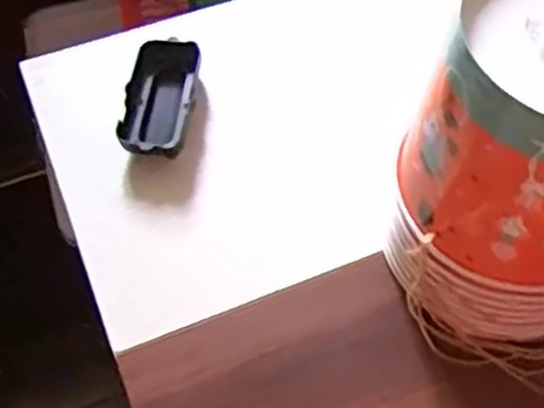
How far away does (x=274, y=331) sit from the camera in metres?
0.523

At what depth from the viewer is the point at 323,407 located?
0.499m

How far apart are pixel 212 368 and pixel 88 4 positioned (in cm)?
86.2

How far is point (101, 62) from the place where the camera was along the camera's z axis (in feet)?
2.142

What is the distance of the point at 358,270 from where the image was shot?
0.542 metres

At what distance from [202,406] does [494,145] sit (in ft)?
0.826

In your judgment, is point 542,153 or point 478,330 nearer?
point 542,153

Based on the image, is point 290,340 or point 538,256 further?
point 290,340

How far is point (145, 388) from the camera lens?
496 millimetres

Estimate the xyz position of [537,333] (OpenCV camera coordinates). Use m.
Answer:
(0.182, 0.089, 0.510)

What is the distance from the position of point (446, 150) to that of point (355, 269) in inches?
6.13

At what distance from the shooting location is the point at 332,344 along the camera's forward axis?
52.1 cm

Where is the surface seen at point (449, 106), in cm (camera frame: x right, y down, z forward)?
(9.4, -5.1, 39.5)

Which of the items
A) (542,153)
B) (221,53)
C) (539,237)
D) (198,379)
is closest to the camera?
(542,153)

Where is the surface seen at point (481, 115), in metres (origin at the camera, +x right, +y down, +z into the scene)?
(0.106, -0.044, 0.377)

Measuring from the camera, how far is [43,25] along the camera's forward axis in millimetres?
1216

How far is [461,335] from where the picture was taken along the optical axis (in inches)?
20.13

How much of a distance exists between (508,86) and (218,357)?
0.874 ft

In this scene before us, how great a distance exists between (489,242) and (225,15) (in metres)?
0.376

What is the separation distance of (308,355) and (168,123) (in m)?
0.217

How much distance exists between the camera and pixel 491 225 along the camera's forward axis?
417 millimetres

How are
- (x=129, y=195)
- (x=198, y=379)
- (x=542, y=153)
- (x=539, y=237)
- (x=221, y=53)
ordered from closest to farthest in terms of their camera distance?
(x=542, y=153), (x=539, y=237), (x=198, y=379), (x=129, y=195), (x=221, y=53)
